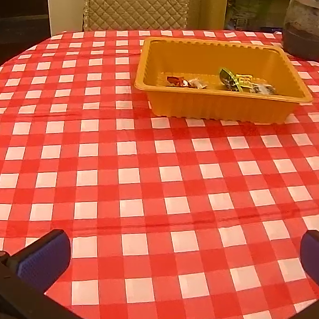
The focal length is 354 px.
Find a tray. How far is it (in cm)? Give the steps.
Position in the image: (223, 111)
Opposite edges: (136, 75), (306, 87)
Size in the image = √((306 - 136)² + (87 - 75)²) = 170 px
Real size ≈ 27.5 cm
Distance from the camera = focal length × real size / size in the image = 354 × 27.5 / 170 = 57.3 cm
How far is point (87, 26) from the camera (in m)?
1.334
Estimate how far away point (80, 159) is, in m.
0.474
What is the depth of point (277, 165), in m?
0.496
